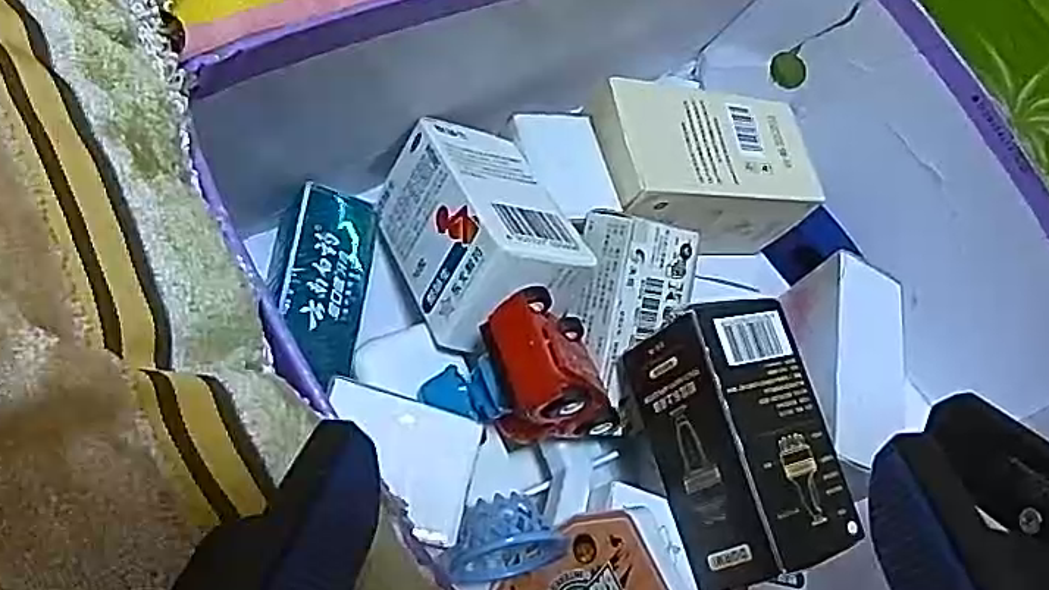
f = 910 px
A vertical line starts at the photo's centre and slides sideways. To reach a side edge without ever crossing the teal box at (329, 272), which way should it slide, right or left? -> right
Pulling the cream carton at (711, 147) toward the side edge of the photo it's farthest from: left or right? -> left
